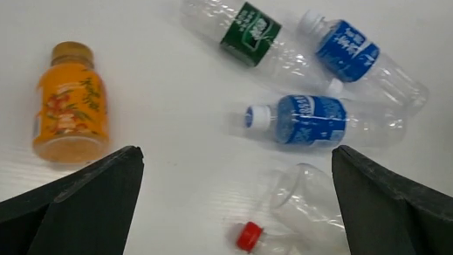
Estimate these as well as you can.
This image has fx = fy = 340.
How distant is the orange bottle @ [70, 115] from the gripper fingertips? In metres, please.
That's about 0.205 metres.
